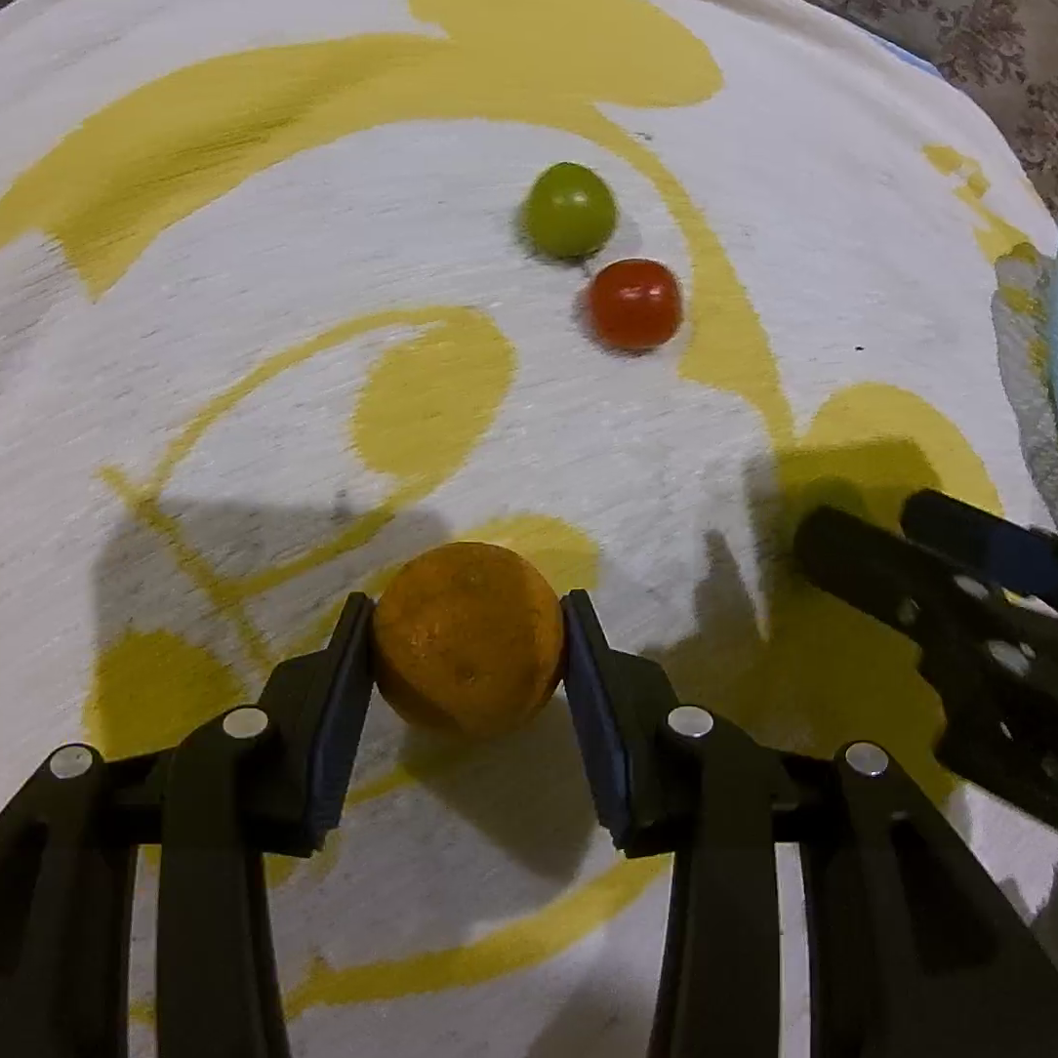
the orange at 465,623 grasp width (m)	0.034
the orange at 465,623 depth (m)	0.103
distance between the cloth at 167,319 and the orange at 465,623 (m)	0.126
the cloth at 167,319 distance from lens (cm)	15.9
